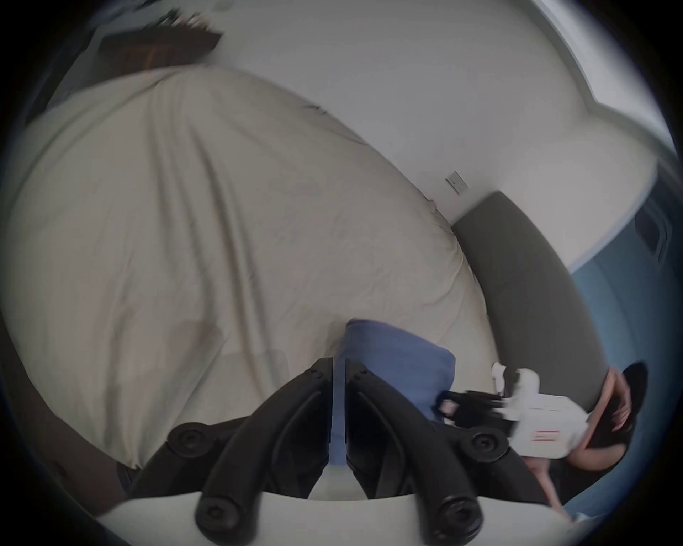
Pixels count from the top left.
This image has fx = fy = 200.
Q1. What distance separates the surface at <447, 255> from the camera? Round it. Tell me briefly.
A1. I'd say 79 centimetres.

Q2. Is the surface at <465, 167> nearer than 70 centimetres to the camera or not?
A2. no

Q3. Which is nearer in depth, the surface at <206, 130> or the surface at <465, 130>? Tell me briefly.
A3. The surface at <206, 130> is nearer.

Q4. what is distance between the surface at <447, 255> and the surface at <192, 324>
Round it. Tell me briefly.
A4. About 88 centimetres apart.

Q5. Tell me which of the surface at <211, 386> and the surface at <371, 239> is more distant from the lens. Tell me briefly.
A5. The surface at <371, 239>, I'd say.

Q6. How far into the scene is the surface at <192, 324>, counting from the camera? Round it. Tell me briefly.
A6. 15 centimetres from the camera.

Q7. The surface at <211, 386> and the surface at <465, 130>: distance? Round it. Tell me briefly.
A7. Close to 157 centimetres.

